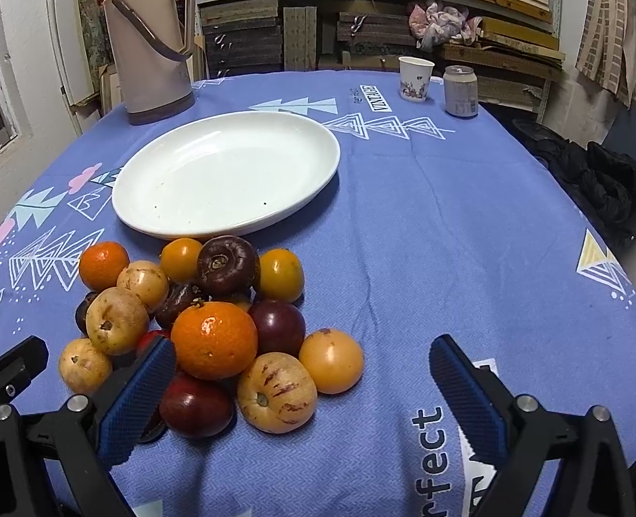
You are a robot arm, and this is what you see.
how far behind the beige thermos near <151, 38>, depth-wise, is the paper cup near <415, 78>? No need to be exact. Say it as you would aloud.
eleven centimetres

How far does the empty white plate near <226, 173> lie from the point of view of this shot? No need to be exact. Say it as you would aloud.
thirty-four centimetres

Which is closer to where the photo was taken from, the can near <460, 92> or point <332, 266>?
point <332, 266>

Please tell me whether point <484, 198> or point <95, 412> is farther from the camera.
point <484, 198>

Of point <481, 468> and point <237, 162>, which has the smaller depth?
point <481, 468>

Please tell me the depth of point <429, 416> as seen from the camera. No need to be exact. Say it as you would aloud.
sixteen centimetres

